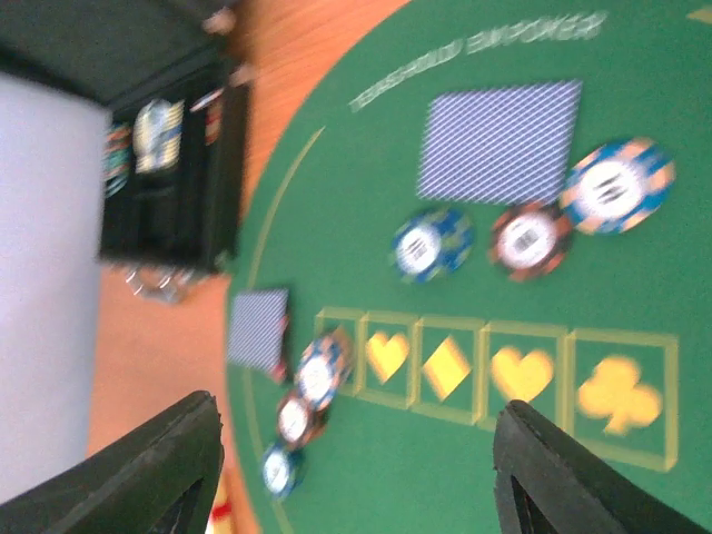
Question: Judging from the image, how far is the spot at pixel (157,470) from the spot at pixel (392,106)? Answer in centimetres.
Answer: 27.9cm

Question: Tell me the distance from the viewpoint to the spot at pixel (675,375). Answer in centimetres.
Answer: 18.7cm

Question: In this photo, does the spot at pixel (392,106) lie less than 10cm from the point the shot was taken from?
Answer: no

